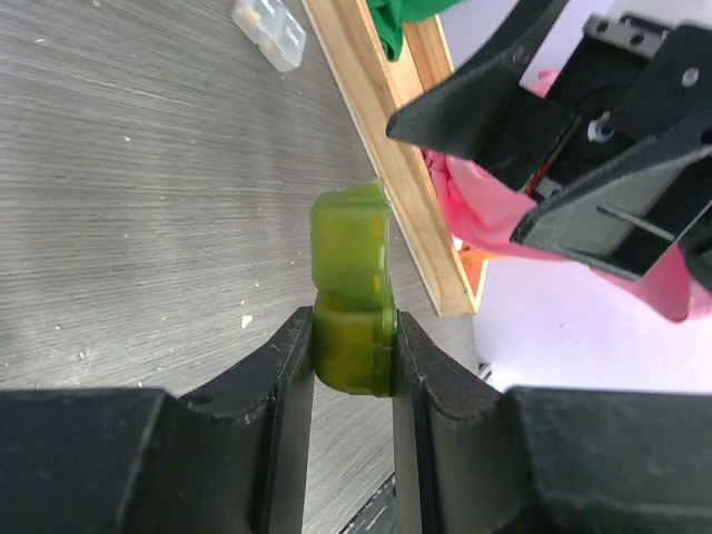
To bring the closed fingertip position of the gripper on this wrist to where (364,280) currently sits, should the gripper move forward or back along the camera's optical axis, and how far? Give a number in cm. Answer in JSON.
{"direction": "back", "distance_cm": 3.5}

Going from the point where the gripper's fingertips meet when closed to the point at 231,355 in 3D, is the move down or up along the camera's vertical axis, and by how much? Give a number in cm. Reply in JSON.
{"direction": "down", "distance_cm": 3.9}

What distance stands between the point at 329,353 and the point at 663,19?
75.2 centimetres

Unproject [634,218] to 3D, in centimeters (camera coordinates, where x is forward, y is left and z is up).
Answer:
(17.7, -11.4, 2.1)

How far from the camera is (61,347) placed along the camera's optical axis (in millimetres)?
195

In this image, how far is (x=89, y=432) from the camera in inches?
1.28

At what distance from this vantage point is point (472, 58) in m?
0.223

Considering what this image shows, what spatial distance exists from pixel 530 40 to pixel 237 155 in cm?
19.4

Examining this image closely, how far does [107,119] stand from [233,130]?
3.58 inches

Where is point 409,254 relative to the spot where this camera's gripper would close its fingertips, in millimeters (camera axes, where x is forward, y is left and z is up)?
(388, -69, 35)

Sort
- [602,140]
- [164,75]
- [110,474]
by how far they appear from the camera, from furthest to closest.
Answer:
1. [164,75]
2. [602,140]
3. [110,474]

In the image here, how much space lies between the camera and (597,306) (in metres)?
0.702

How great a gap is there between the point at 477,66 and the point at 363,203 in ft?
0.489

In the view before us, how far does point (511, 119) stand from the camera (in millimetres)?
246

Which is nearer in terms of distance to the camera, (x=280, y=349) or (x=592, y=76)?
(x=280, y=349)

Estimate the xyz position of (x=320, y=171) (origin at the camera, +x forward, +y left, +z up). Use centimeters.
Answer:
(38.9, 3.1, 8.6)

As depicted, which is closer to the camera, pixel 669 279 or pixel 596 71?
pixel 596 71

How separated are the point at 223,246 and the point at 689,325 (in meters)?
0.691

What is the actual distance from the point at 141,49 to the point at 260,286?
161mm

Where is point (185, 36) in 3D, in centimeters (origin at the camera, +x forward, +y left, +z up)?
(27.4, 10.8, 14.8)

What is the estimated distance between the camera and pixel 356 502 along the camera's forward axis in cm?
38.3

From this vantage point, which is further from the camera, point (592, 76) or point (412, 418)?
point (592, 76)

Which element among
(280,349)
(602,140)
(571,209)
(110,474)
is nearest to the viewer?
(110,474)

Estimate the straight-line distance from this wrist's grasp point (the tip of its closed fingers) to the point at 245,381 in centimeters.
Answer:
6.8

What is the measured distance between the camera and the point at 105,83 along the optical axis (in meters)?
0.225

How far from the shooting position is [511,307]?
2.528 feet

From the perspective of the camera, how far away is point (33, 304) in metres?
0.187
